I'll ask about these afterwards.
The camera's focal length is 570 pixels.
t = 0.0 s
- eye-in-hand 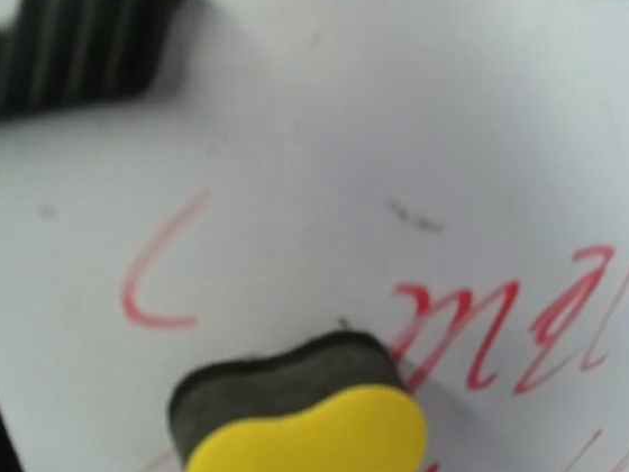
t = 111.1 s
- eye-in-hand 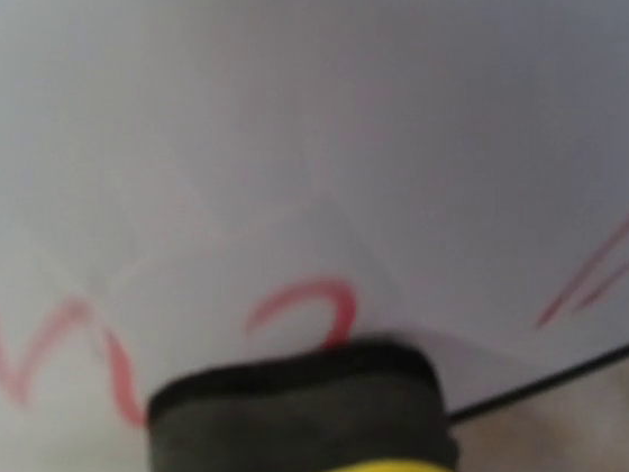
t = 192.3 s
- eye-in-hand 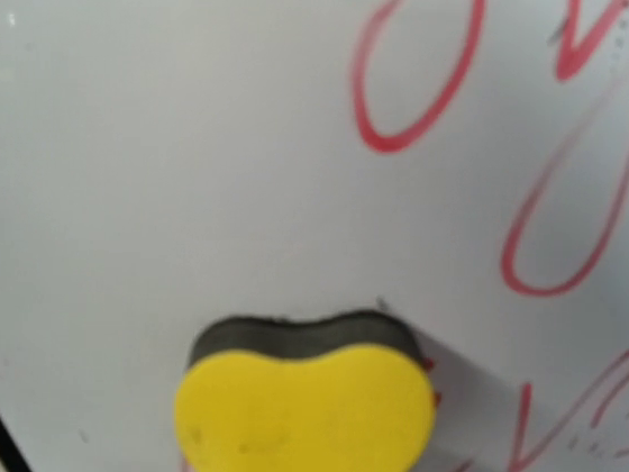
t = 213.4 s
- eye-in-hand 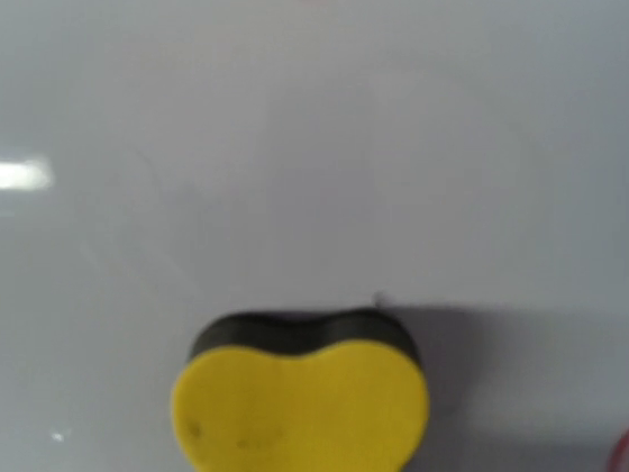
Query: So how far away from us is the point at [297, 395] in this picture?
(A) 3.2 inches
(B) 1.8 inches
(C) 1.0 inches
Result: (A)
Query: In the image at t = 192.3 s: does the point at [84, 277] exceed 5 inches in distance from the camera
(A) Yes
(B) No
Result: (B)
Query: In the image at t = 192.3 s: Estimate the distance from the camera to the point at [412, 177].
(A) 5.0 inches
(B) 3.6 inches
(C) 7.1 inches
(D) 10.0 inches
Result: (B)
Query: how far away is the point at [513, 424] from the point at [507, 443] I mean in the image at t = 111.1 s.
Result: 0.2 inches
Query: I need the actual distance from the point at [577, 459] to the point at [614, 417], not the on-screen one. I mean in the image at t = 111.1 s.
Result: 0.6 inches
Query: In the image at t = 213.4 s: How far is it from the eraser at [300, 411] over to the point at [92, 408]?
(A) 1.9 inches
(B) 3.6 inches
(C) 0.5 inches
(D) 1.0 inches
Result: (A)
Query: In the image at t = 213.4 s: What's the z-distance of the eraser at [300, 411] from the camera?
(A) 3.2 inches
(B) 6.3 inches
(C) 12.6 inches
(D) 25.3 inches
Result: (A)
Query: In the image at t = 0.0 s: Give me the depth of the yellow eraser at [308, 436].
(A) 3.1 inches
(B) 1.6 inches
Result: (A)
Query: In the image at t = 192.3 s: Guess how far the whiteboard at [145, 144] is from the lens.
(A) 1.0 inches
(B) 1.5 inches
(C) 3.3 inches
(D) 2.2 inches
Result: (C)
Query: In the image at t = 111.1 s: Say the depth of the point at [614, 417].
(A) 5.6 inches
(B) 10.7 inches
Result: (A)
